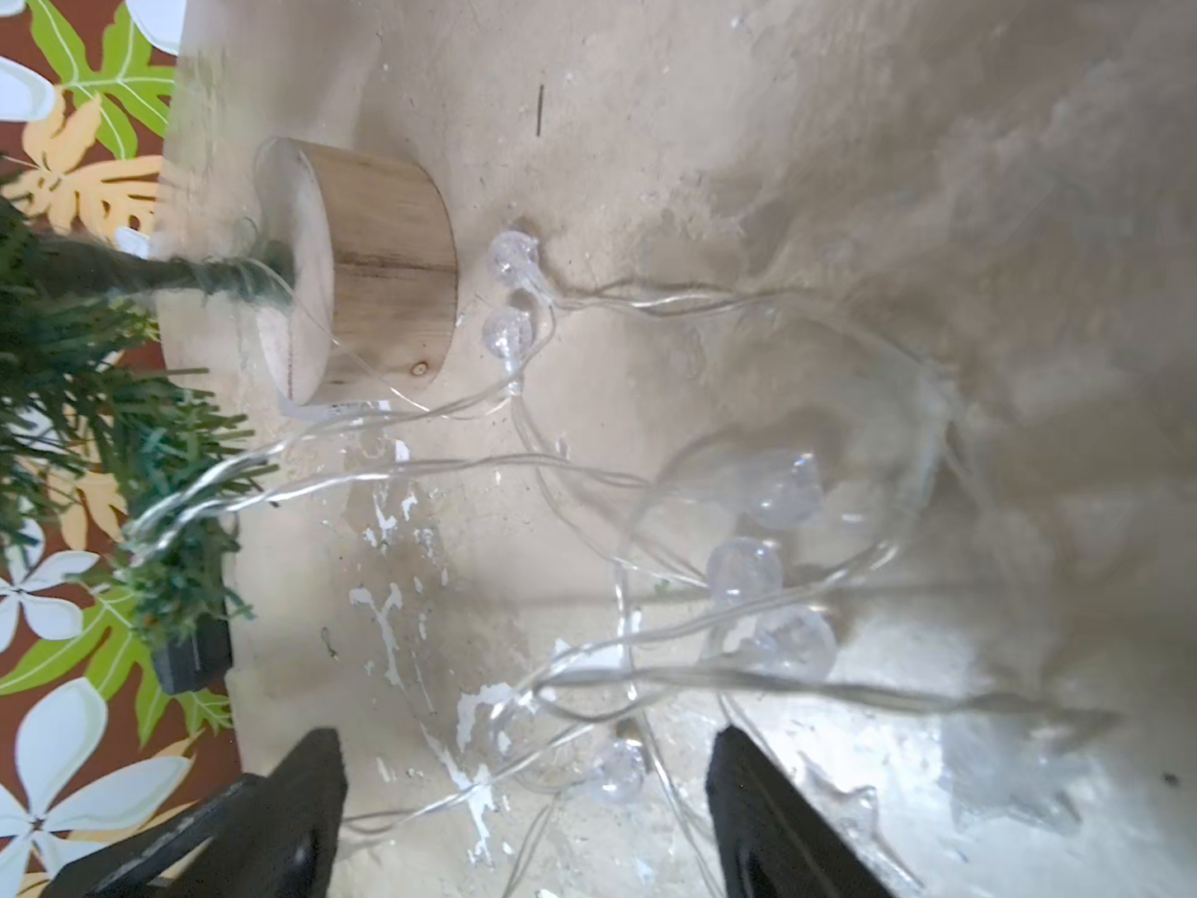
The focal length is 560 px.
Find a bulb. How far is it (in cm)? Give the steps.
Location: (742, 565)
Edges: (706, 580), (778, 558)
Size in the image = √((778 − 706)² + (580 − 558)²) = 75 px
True size ≈ 1.9 cm
Distance = focal length × true size ÷ size in the image = 560 × 1.9 ÷ 75 = 14.2 cm
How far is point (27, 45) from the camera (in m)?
0.479
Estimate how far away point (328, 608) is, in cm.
37.4
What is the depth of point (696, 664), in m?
0.155
